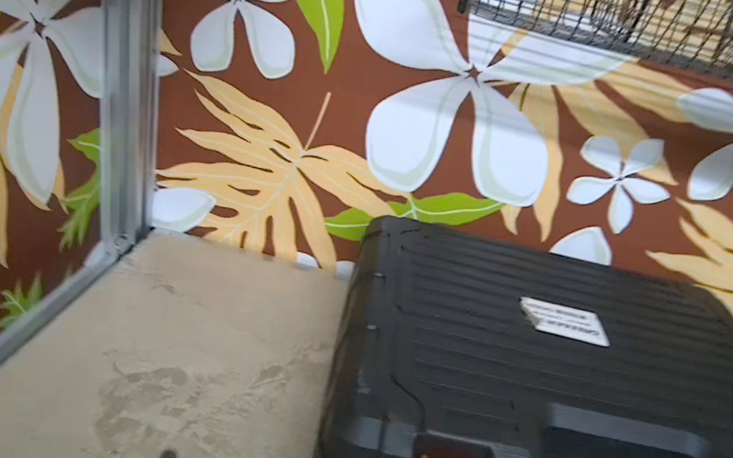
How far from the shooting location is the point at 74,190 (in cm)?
51.8

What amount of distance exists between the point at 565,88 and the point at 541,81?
0.078 ft

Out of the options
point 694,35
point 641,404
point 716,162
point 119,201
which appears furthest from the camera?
point 119,201

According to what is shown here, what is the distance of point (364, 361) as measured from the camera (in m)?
0.333

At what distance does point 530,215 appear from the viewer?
0.536m

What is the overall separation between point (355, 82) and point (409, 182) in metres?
0.109

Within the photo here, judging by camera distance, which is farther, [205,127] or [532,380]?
[205,127]

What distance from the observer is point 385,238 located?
479 mm

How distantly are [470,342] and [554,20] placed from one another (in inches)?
10.43

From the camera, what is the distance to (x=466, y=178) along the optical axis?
53.1 centimetres

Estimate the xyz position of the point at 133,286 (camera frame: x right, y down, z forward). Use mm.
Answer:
(-202, 46, 487)

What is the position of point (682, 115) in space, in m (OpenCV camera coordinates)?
(0.298, -0.101, 0.470)

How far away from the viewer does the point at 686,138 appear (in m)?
0.478

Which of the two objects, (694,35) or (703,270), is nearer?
(694,35)

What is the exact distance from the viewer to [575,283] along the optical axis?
47.3 centimetres

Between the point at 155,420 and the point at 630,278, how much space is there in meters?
0.426

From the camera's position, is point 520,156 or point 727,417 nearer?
point 727,417

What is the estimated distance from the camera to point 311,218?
578mm

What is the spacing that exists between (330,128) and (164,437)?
0.296 meters

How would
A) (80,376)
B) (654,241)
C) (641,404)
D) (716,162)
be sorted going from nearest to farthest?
(641,404) → (80,376) → (716,162) → (654,241)

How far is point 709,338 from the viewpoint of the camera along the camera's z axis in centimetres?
43.5

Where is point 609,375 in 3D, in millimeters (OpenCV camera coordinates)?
(174, 97, 367)

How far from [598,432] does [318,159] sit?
0.350m
